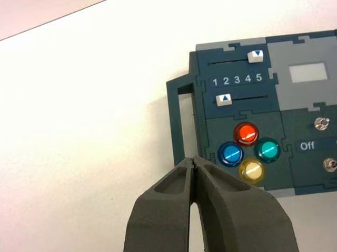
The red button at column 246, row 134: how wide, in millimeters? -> 30 mm
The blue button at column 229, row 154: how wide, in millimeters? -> 31 mm
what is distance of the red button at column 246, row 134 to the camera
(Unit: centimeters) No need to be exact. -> 29 cm
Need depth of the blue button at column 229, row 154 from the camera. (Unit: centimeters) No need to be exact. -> 28 cm
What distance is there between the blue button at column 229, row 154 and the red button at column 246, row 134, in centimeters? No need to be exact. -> 3 cm
